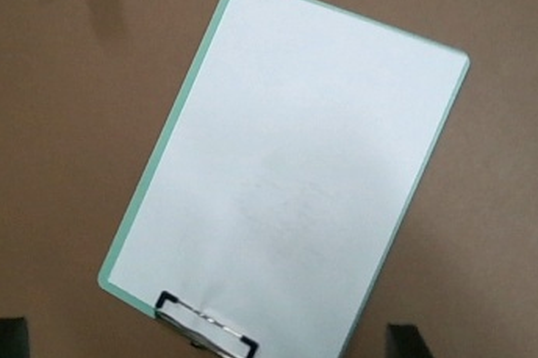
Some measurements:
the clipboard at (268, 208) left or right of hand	right
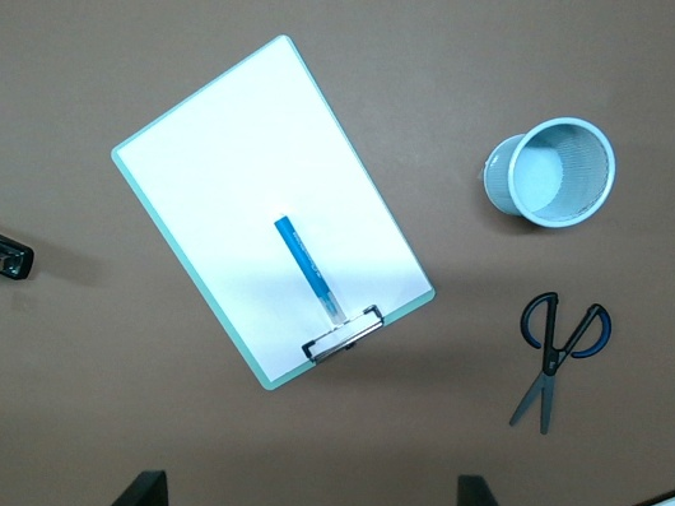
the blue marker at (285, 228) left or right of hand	left
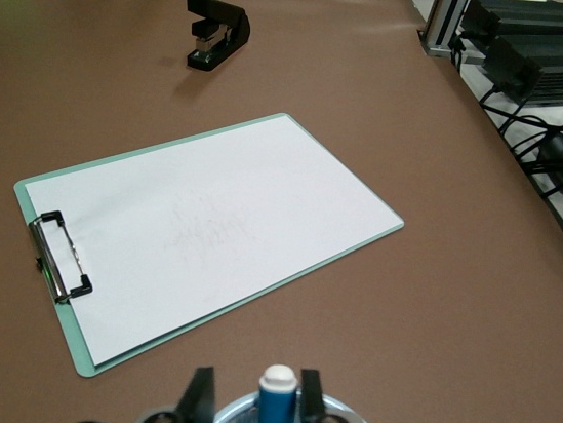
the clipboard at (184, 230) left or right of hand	left
